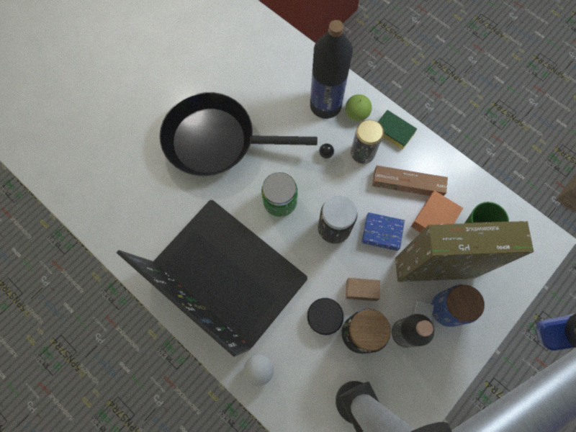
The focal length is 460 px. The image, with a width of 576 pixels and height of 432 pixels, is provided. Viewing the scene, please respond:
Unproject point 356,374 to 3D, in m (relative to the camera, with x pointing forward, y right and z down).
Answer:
(1.059, 0.155, 0.362)

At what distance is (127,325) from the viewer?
1.980m

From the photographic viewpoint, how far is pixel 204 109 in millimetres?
1259

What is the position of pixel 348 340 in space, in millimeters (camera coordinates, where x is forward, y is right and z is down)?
(992, 128, 267)

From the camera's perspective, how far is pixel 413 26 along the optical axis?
7.948 feet

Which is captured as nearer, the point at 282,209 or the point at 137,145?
the point at 282,209

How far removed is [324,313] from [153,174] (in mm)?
565

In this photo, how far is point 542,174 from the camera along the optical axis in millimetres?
2171

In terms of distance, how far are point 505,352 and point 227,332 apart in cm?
142.9

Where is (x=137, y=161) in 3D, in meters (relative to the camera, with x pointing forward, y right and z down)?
(1.220, -0.394, -0.143)

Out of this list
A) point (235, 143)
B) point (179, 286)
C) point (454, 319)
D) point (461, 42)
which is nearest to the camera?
point (454, 319)

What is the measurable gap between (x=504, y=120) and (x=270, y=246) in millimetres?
1654

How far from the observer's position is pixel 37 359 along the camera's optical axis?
194.1 cm

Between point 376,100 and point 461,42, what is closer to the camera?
point 376,100

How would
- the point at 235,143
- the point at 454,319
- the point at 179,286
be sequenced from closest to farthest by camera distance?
the point at 454,319
the point at 179,286
the point at 235,143

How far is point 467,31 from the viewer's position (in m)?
2.411

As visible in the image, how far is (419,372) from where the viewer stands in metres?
1.059

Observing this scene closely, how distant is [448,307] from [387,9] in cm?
196.1

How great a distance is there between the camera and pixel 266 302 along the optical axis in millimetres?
1096

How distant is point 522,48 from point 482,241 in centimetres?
196.5

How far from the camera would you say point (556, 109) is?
227.1 centimetres

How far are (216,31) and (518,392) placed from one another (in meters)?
1.212
